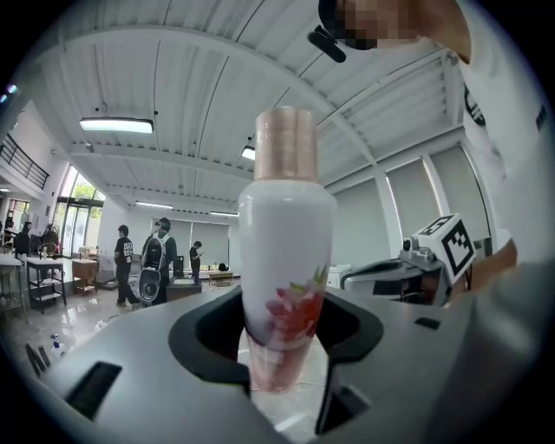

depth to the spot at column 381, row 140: 1.72 m
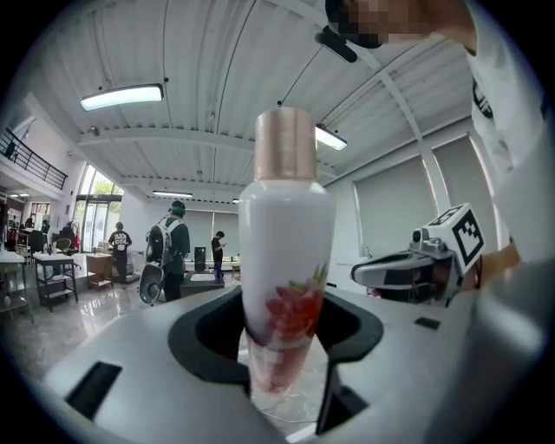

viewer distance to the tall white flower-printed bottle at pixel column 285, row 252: 0.06 m
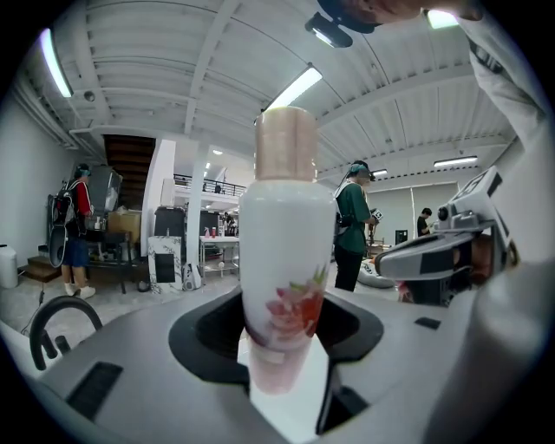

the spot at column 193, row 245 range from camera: 2.14 m
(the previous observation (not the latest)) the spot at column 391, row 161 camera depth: 2.03 m
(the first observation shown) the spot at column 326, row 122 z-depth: 1.58 m
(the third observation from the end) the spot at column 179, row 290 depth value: 1.40 m
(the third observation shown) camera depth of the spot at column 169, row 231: 2.15 m
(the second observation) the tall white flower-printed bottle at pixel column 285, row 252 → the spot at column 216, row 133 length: 2.45 m
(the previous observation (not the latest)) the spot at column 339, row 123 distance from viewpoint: 1.63 m
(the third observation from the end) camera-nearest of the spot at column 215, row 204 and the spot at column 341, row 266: the spot at column 341, row 266
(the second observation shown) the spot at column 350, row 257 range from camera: 2.99 m
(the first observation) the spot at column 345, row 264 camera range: 2.93 m
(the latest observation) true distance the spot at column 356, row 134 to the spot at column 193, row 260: 4.02 m
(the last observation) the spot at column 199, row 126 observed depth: 2.06 m
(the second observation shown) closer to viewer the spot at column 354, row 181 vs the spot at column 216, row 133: the spot at column 216, row 133
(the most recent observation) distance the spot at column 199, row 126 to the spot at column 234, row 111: 0.88 m
